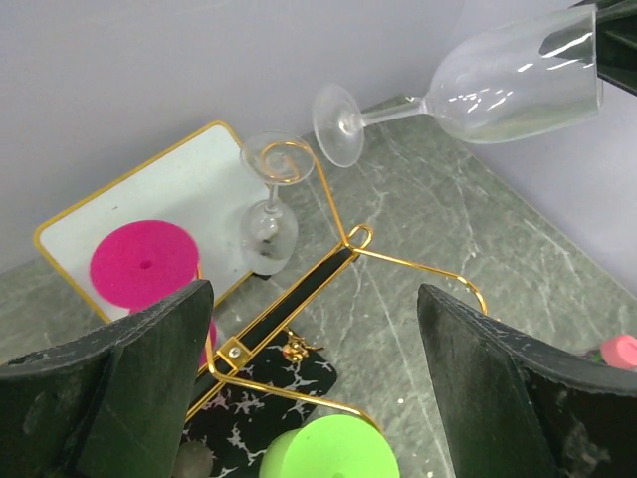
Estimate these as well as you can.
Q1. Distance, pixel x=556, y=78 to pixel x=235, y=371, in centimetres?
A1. 26.2

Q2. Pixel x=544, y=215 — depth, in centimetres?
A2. 81.3

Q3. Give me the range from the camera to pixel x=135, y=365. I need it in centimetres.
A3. 9.0

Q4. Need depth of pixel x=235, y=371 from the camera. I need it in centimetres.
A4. 26.5

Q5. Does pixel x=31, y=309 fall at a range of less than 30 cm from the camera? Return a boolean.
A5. False

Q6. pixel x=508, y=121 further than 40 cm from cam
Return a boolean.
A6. False

